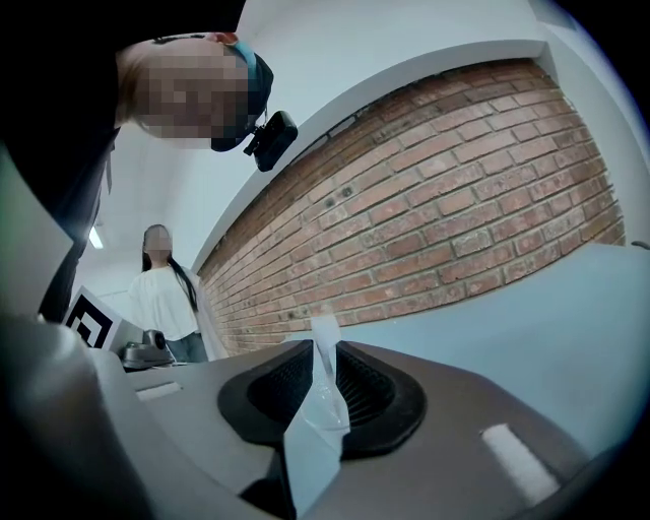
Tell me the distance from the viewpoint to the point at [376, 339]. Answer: Its depth is about 403 mm.
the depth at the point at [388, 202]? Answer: That's 403 mm.
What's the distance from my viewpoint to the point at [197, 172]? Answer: Roughly 815 mm.
